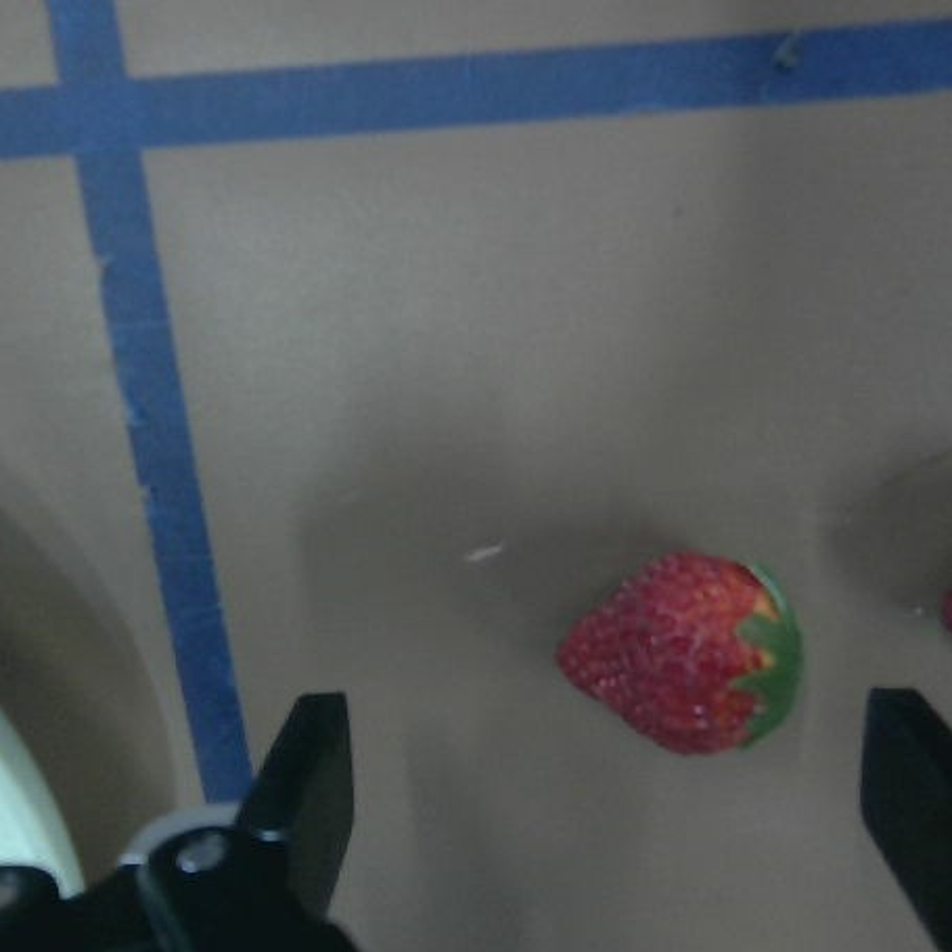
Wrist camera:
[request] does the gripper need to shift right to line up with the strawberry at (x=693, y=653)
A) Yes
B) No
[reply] A) Yes
